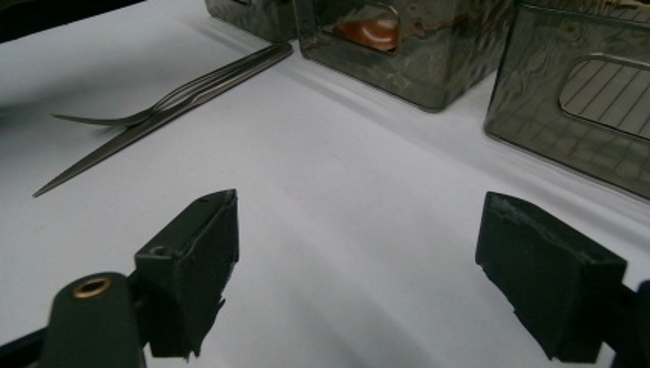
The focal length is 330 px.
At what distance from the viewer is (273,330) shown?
13.9 cm

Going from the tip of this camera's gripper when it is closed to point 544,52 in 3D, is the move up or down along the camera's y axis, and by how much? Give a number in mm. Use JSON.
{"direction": "up", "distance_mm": 69}

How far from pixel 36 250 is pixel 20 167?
9.3 centimetres

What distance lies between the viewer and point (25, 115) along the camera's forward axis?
0.290 metres

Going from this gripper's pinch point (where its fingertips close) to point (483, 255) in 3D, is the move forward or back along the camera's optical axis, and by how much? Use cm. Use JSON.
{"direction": "back", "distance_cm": 1.8}

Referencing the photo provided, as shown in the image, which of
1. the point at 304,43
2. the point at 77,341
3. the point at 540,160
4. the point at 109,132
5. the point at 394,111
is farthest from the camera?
the point at 304,43

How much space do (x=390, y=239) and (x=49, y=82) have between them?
374mm

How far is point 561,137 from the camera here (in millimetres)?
174

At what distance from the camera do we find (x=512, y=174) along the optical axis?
0.591 ft

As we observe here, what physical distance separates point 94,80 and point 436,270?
1.169 ft

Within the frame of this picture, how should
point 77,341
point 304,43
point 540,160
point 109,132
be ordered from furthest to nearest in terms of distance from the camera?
point 304,43 > point 109,132 > point 540,160 > point 77,341

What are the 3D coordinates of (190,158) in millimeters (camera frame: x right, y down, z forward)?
(-90, -17, 224)

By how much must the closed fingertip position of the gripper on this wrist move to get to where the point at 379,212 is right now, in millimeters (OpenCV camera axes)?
(20, 8, 62)

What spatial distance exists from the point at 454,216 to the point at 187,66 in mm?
282

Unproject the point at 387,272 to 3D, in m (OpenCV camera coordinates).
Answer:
(0.028, 0.040, 0.150)

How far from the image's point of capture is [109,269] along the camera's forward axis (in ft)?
0.559

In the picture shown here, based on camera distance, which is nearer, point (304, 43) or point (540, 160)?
point (540, 160)

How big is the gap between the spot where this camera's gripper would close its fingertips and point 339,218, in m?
0.063

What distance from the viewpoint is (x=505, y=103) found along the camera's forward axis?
18.7 cm

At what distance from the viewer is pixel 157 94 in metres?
0.292

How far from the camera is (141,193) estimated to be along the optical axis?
8.12 inches

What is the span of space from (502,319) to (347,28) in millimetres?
209

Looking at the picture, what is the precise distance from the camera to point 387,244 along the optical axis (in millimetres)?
160

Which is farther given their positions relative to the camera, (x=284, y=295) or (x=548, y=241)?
(x=284, y=295)

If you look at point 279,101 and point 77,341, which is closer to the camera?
point 77,341

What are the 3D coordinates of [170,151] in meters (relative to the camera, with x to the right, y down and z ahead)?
(-0.108, -0.023, 0.233)

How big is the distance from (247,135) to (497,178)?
16.0 cm
